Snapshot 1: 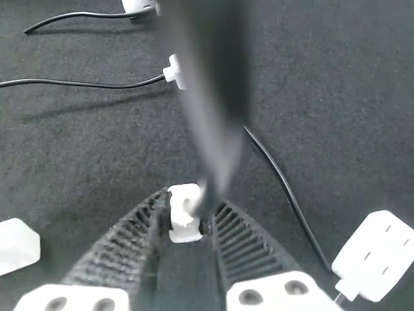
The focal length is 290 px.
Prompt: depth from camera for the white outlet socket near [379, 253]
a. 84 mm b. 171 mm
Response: b. 171 mm

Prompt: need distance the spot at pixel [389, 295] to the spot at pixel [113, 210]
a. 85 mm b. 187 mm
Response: b. 187 mm

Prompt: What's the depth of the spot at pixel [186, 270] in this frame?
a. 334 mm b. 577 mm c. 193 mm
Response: c. 193 mm

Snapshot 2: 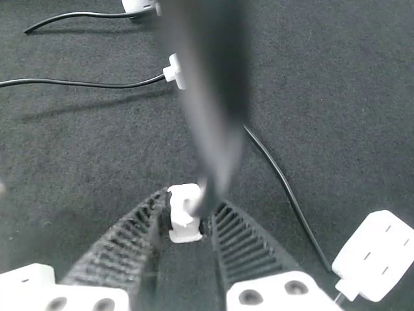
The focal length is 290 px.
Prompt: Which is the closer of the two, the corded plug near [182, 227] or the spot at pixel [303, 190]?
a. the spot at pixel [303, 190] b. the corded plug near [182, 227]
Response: b. the corded plug near [182, 227]

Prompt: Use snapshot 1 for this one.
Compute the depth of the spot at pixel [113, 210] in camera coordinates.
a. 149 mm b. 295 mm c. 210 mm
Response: c. 210 mm

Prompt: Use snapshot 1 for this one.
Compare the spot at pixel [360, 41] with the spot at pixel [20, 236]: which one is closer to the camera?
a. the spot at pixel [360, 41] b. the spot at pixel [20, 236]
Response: b. the spot at pixel [20, 236]

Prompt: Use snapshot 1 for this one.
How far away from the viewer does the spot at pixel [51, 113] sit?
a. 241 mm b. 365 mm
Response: a. 241 mm

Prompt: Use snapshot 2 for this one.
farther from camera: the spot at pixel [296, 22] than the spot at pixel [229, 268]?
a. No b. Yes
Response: b. Yes

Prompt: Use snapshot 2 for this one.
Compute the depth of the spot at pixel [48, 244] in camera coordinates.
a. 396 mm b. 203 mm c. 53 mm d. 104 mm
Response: b. 203 mm

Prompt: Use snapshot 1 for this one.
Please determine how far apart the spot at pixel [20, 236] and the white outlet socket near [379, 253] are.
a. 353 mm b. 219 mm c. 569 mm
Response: b. 219 mm

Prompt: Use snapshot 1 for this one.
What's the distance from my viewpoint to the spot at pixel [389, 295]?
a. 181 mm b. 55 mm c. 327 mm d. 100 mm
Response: a. 181 mm

